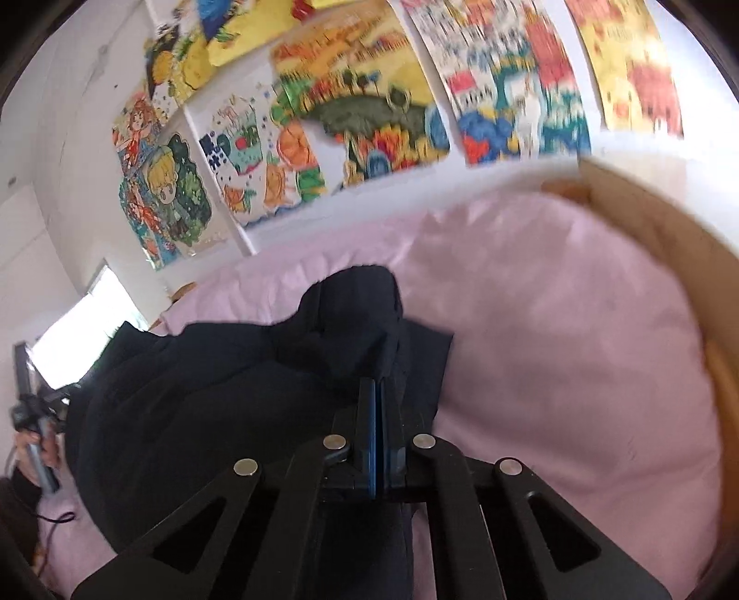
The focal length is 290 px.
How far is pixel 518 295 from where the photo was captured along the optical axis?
21.8 centimetres

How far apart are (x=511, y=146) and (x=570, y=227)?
10.91 inches

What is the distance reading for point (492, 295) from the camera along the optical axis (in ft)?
0.796

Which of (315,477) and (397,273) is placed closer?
(315,477)

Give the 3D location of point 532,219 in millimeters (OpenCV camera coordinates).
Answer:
(178, -101, 273)

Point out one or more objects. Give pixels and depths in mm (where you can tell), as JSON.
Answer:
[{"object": "pink sheet", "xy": [554, 332], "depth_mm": 174}, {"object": "garment", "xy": [221, 405]}]

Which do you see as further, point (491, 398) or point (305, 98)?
point (305, 98)

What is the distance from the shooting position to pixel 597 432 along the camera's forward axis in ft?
0.385

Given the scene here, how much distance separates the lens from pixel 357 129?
1.480ft

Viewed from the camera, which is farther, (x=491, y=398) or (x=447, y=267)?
(x=447, y=267)

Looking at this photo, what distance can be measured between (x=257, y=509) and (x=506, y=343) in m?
0.198

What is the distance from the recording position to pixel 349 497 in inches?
2.60

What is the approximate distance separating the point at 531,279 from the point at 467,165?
328 millimetres

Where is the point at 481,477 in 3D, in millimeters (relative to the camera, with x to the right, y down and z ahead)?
(31, 47, 67)

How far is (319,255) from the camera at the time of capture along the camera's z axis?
490 mm

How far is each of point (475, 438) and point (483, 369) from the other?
5.5cm

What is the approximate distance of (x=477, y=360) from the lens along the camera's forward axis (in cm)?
21.4

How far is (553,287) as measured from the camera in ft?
0.640
